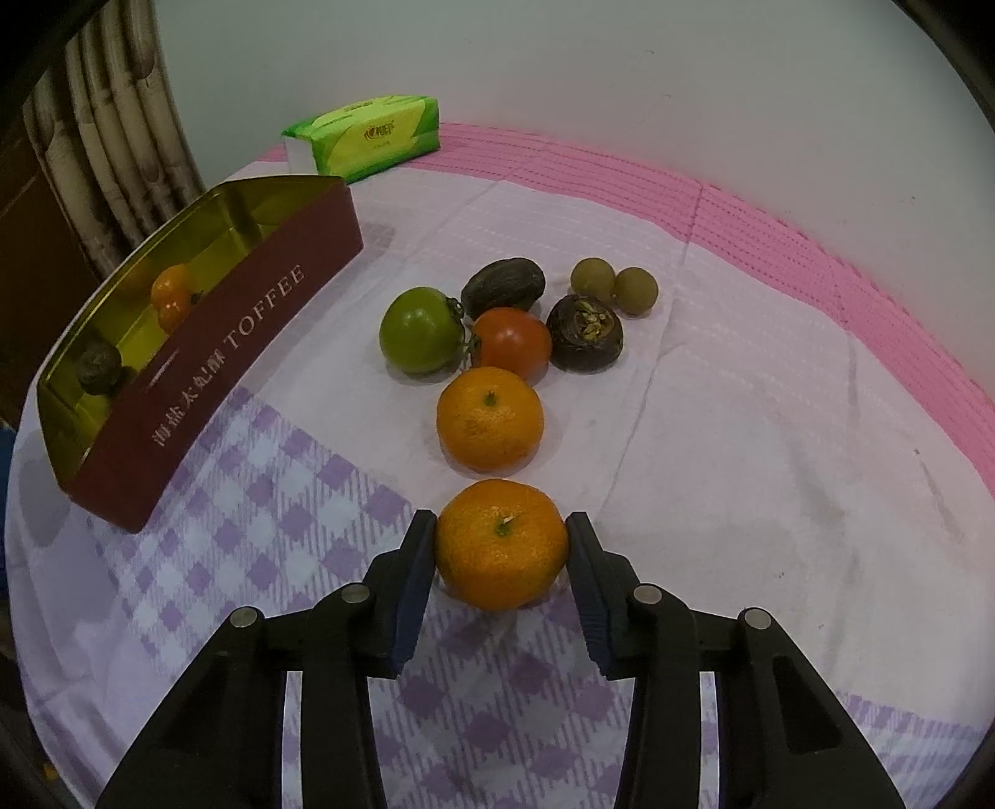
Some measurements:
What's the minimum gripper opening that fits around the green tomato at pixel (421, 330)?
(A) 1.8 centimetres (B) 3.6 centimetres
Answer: B
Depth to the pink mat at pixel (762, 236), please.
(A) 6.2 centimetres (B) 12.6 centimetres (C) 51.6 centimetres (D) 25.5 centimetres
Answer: D
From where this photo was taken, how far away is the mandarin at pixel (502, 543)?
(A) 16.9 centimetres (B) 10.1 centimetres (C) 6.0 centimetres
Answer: B
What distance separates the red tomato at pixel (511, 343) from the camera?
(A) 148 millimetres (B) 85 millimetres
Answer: A
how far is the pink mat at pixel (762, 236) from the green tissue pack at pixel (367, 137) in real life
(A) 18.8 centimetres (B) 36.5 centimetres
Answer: B
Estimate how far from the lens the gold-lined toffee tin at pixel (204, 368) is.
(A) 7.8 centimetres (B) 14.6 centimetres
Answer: B
